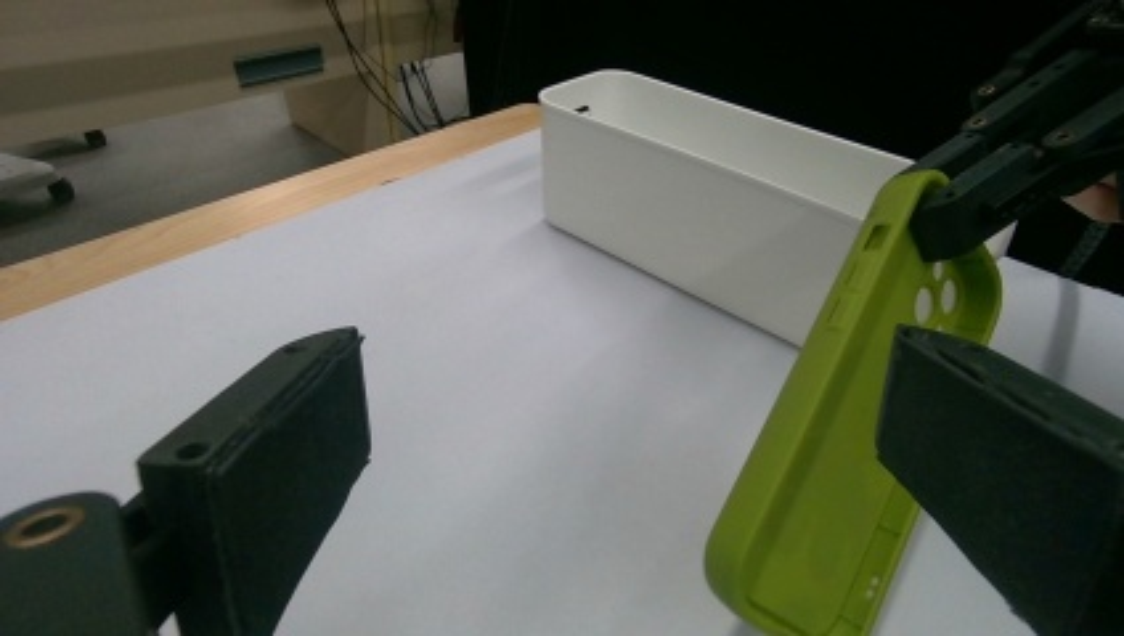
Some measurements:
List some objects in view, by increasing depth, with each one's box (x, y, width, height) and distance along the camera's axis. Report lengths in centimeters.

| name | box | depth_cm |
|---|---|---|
| white plastic box | [541, 72, 368, 272] | 31.4 |
| office chair base | [0, 154, 74, 50] | 142.5 |

